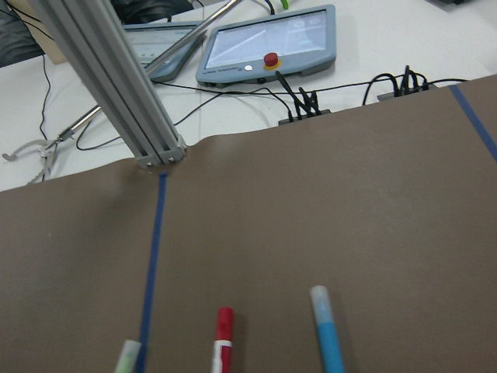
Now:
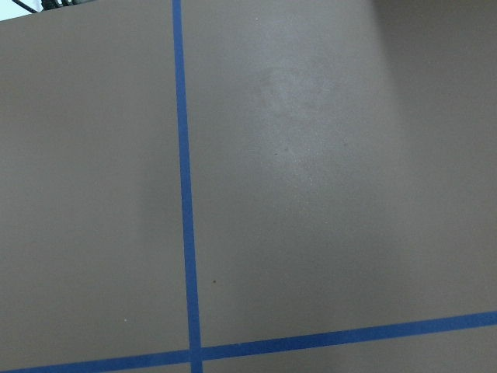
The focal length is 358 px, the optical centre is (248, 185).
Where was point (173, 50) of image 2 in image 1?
[473, 133]
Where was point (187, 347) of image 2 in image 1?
out of view
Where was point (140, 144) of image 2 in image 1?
[479, 215]
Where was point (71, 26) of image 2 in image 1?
[355, 121]
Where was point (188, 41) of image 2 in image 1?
[485, 124]
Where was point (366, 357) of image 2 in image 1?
out of view
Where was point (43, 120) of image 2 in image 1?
[358, 200]
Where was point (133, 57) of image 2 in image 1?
[431, 141]
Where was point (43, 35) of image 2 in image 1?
[329, 131]
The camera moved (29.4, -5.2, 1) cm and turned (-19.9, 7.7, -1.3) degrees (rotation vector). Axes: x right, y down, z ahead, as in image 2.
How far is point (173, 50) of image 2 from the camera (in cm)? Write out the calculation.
In image 1: (473, 133)
Lens distortion: small
With the camera's turn undone = (473, 133) rotated by (19.9, -7.7, 1.3) degrees = (434, 8)
Parallax in x = 434 - 173 = 261 px
Pixels from centre = 434 - 248 = 186 px
Depth = (focal length * move right - pixels from centre * move ahead) / parallax = (358 * 29.4 - 186 * 1) / 261 = (10525.2 - 186) / 261 = 10339.2 / 261 = 39.6 cm
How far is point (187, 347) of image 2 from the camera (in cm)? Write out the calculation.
In image 1: out of view, so can't triangulate
Depth: about 30.4 cm
